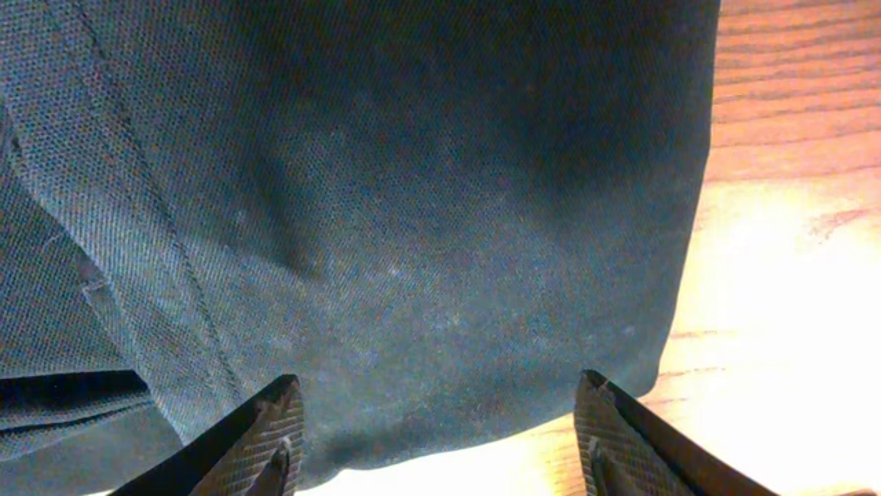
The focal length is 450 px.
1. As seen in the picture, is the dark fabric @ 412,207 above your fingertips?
yes
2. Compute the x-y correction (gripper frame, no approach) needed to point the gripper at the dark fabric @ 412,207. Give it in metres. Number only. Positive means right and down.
(-0.007, -0.027)
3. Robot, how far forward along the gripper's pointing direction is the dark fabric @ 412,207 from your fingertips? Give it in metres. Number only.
0.053
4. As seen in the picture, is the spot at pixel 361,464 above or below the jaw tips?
below
